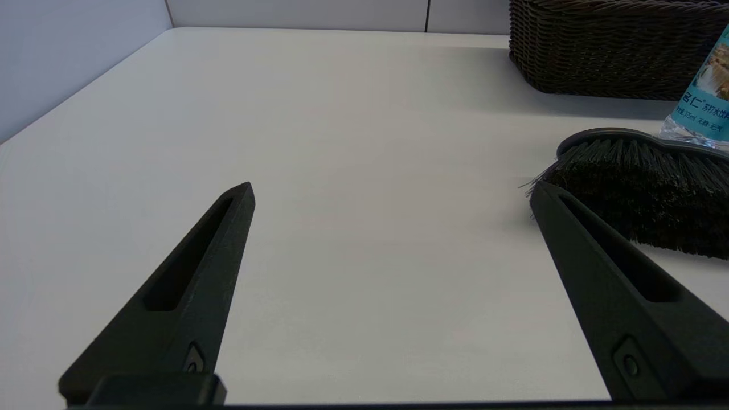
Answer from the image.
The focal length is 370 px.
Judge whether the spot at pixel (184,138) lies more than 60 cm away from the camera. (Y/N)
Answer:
N
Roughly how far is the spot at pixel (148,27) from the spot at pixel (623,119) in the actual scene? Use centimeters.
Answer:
62.3 cm
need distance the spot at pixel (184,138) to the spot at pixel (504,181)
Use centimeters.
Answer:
28.2 cm
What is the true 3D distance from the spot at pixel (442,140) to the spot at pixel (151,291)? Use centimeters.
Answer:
29.5 cm
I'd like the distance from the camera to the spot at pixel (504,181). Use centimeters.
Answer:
29.4 cm
